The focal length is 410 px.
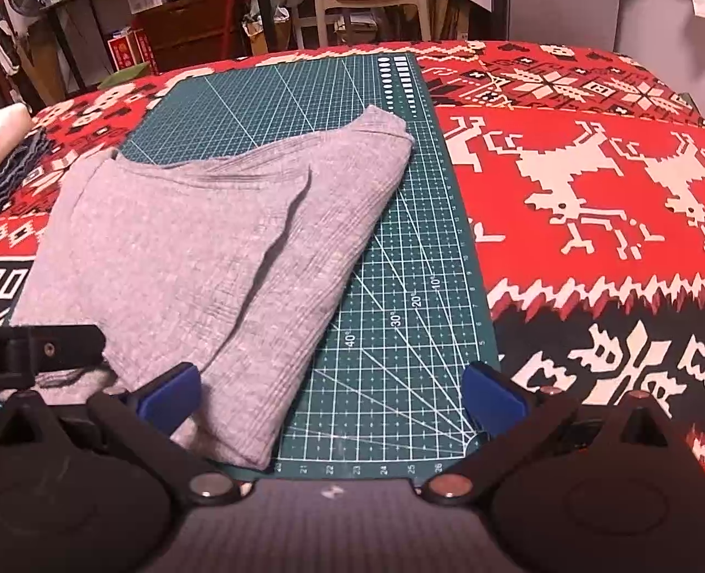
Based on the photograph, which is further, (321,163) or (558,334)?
(321,163)

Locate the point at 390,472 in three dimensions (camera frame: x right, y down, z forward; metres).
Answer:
(0.015, 0.068, 0.139)

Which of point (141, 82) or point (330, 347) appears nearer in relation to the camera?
point (330, 347)

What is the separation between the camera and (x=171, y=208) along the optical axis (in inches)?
8.93

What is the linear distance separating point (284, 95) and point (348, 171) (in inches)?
7.50

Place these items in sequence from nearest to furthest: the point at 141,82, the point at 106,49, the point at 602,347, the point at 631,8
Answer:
1. the point at 602,347
2. the point at 141,82
3. the point at 631,8
4. the point at 106,49

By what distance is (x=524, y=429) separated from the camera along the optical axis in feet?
0.238

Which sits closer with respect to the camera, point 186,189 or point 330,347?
point 330,347

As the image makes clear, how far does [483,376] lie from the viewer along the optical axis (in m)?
0.120

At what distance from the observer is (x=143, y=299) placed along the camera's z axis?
178 mm

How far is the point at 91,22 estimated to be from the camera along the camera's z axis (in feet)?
5.324

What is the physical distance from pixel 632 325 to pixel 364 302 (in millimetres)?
135

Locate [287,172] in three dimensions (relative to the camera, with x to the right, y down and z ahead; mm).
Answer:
(-37, -65, 224)

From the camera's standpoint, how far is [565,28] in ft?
3.954

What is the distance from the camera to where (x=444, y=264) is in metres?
0.202

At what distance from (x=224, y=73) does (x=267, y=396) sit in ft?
1.413

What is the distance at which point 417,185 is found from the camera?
0.246 meters

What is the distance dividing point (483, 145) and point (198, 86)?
0.338m

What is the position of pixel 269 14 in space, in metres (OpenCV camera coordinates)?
(-0.309, -1.049, 1.300)

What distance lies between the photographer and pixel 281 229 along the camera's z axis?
0.196 meters

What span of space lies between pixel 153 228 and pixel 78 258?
0.049 metres

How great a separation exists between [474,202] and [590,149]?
0.127m

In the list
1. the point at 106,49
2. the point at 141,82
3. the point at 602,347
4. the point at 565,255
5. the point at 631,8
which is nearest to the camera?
the point at 602,347
